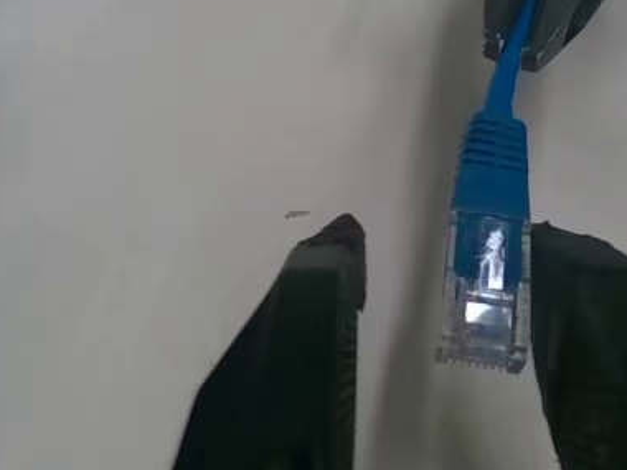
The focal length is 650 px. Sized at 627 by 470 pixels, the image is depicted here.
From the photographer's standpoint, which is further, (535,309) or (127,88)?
(127,88)

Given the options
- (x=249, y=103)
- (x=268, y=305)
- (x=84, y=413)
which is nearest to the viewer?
(x=268, y=305)

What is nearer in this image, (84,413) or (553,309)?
(553,309)

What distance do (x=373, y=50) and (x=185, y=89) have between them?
2.49 inches

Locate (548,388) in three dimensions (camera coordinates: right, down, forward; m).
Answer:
(0.032, 0.021, 0.087)

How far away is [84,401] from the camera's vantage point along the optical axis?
6.16 inches

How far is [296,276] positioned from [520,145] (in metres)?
0.04

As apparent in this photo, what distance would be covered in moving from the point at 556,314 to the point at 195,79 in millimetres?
164

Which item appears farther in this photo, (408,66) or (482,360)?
(408,66)

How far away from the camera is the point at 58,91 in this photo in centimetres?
22.2

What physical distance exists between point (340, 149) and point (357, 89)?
0.085ft

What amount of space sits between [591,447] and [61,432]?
12.1 centimetres

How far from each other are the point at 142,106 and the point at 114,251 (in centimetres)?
5.6

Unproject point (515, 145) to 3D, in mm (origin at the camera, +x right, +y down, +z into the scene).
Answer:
(31, -14, 96)

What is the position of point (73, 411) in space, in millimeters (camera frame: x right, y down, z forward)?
(-53, 39, 156)

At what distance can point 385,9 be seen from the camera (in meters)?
0.23

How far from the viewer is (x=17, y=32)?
244 mm

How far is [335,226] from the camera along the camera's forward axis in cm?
10.8

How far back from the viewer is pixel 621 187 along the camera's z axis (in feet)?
0.56

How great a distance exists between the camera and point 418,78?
0.21 meters

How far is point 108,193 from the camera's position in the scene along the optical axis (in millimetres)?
193

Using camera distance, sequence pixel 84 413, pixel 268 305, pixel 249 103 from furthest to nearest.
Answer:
pixel 249 103, pixel 84 413, pixel 268 305

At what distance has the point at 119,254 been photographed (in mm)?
179
